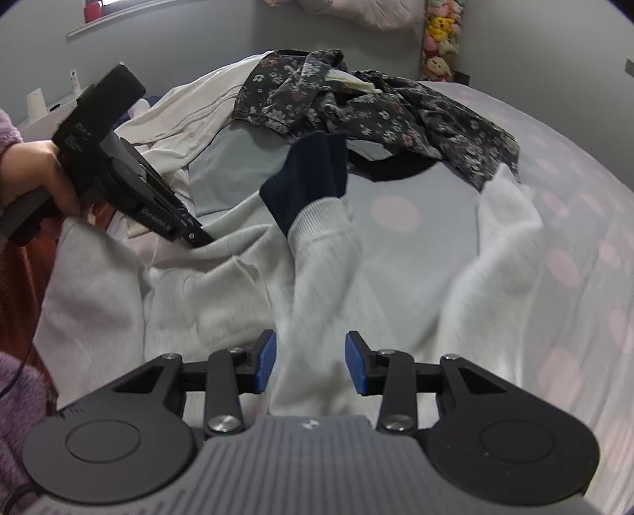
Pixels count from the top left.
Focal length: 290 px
Input: Looking at this photo, what's the depth of the point at <520, 99>, in cm?
Output: around 134.7 centimeters
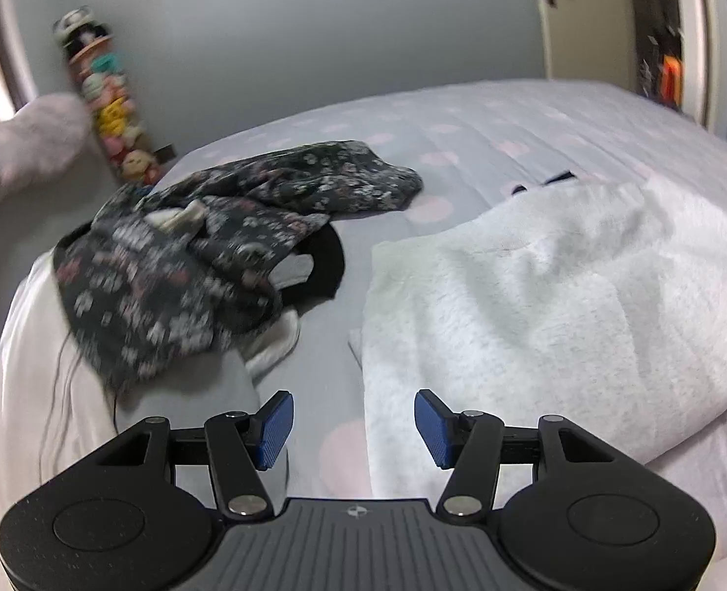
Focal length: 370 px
Input: Looking at this photo, what's the depth of the point at <146, 299>, in cm?
Output: around 24.5 centimeters
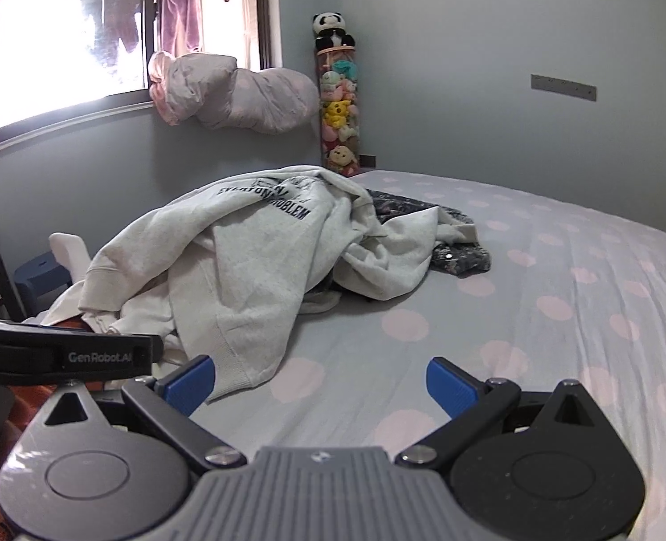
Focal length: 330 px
Input: Looking at this photo, what's the depth of the point at <209, 67>, in cm?
Output: around 116.7 centimeters
